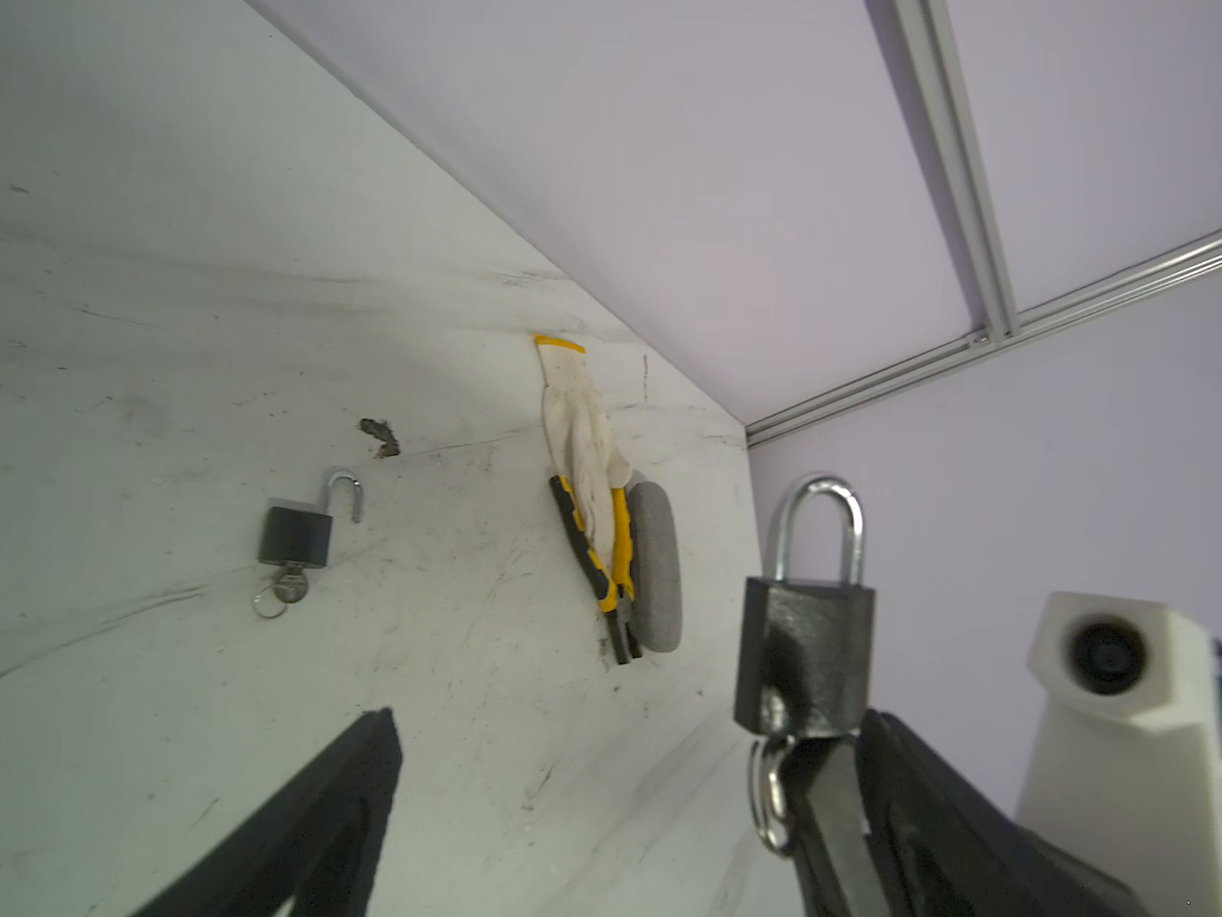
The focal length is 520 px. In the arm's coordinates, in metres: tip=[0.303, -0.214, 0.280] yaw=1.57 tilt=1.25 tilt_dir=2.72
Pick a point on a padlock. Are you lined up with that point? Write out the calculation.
Padlock: pixel (803, 682)
Spot straight below the gripper: (176, 791)
Error right in the image: about 0.027 m
Error up in the image: about 0.012 m
Image right, in the arm's axes = (cos(yaw), sin(yaw)) = (cos(1.57), sin(1.57)) = (0.001, 1.000)
Image up, in the arm's axes = (-sin(yaw), cos(yaw)) = (-1.000, 0.001)
Move = error right * image right + error up * image up = 0.027 * (0.001, 1.000) + 0.012 * (-1.000, 0.001) = (-0.012, 0.027) m
New position = tip + move = (0.303, -0.214) + (-0.012, 0.027) = (0.291, -0.187) m
Length of the move = sqrt((-0.012)^2 + 0.027^2) = 0.030 m
Lined up (within 0.02 m)? 0.030 >= 0.02, so no
